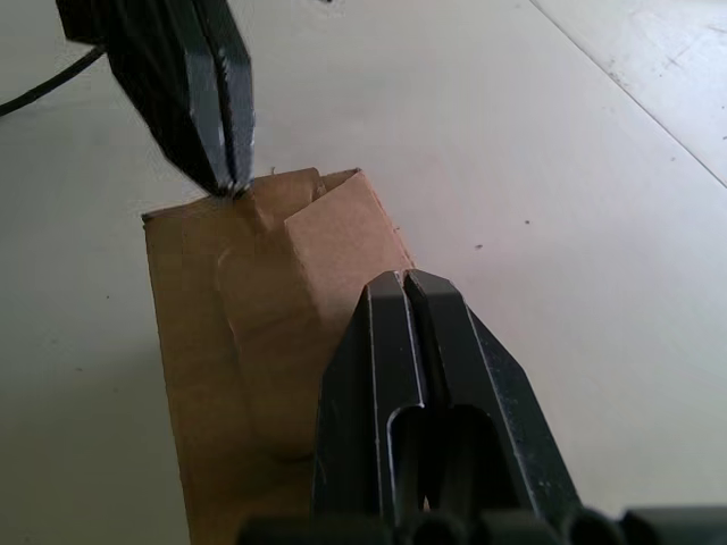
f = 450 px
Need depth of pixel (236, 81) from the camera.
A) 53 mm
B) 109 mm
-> B) 109 mm
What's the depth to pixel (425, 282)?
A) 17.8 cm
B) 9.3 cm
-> B) 9.3 cm
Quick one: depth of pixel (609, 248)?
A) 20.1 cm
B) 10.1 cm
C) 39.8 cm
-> A) 20.1 cm
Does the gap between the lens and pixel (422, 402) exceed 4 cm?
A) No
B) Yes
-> B) Yes
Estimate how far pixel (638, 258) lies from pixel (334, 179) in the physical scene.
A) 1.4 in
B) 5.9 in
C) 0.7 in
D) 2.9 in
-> B) 5.9 in
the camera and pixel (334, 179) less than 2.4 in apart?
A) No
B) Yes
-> A) No
